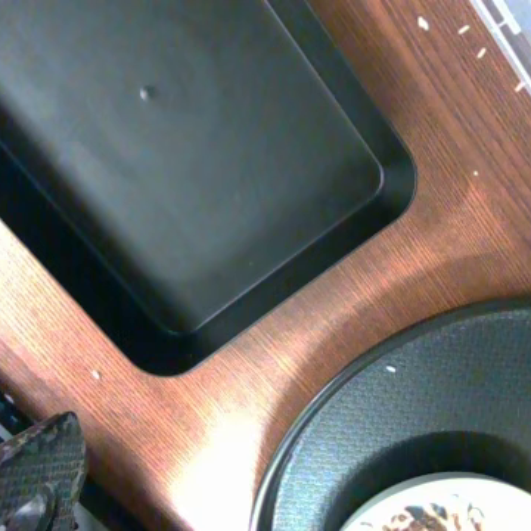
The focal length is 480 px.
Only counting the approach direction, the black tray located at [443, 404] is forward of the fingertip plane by 18.2 cm.
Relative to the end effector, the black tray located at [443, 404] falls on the right.
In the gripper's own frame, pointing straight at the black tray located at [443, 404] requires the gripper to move down.
